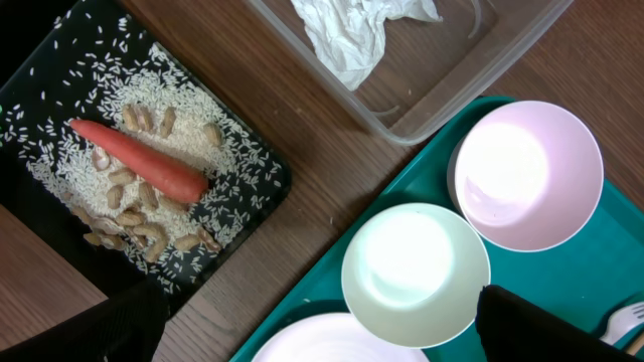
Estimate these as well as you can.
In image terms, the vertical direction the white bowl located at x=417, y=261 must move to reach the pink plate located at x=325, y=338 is down.
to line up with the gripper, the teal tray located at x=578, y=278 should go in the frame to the left.
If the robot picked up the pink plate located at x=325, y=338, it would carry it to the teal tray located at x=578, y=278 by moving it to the right in the frame.
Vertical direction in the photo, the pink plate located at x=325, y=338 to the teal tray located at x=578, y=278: up.
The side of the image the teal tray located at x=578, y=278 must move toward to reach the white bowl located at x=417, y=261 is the left.
